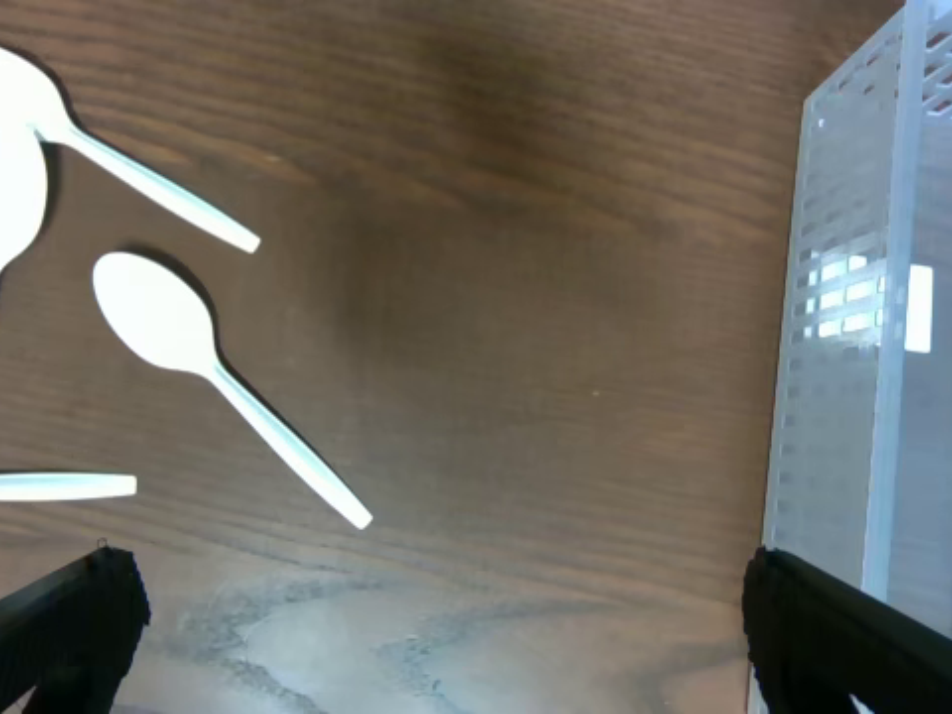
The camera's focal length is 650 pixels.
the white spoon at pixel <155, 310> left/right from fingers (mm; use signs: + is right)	-129
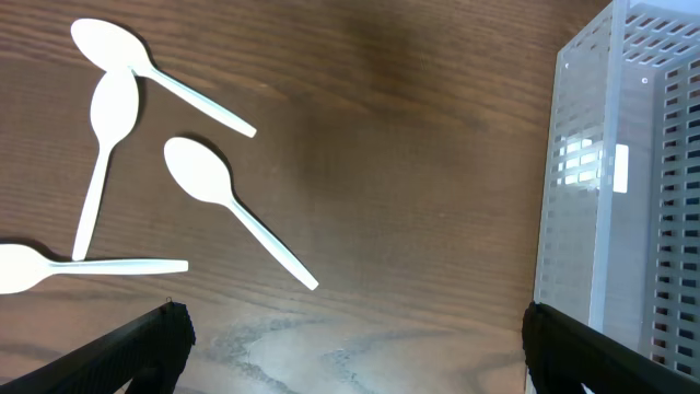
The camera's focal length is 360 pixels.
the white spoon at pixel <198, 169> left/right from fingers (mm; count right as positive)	-129
